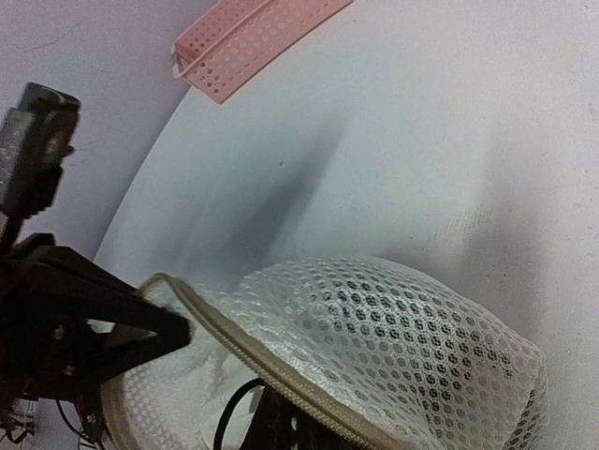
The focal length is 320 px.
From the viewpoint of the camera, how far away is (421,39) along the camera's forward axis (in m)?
0.293

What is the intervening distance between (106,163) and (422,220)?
516 mm

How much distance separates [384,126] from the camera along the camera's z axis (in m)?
0.273

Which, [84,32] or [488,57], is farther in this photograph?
[84,32]

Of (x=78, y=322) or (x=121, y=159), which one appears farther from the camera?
(x=121, y=159)

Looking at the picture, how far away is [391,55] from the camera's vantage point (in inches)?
12.07

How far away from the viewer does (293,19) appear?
1.301 ft

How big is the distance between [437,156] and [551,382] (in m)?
0.182

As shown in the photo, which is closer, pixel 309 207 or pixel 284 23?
pixel 309 207

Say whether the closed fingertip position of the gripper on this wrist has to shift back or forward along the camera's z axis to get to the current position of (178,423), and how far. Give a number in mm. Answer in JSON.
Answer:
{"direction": "forward", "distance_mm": 37}

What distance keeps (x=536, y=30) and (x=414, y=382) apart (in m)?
0.344

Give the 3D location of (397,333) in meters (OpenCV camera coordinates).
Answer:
(0.033, 0.034, 0.095)

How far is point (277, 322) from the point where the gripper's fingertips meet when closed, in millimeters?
22

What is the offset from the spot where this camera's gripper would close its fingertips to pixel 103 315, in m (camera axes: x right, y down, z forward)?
(-0.083, -0.012, 0.025)

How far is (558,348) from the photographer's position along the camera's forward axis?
0.135m

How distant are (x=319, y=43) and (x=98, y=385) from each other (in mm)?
441

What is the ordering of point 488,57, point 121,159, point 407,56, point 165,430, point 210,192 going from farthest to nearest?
point 121,159 → point 210,192 → point 407,56 → point 488,57 → point 165,430

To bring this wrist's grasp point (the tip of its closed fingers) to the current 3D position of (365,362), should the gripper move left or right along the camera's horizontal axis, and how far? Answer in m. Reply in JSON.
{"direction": "right", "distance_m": 0.022}

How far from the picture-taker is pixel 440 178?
0.224m

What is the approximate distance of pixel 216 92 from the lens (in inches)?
17.31

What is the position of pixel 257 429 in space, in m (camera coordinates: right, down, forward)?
(-0.008, 0.047, 0.064)

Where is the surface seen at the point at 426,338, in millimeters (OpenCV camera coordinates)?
(42, 36, 92)

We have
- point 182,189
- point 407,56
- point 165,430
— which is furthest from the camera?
point 182,189

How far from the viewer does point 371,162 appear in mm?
266

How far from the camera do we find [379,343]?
9.5 cm

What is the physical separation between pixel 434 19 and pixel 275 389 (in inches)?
15.50
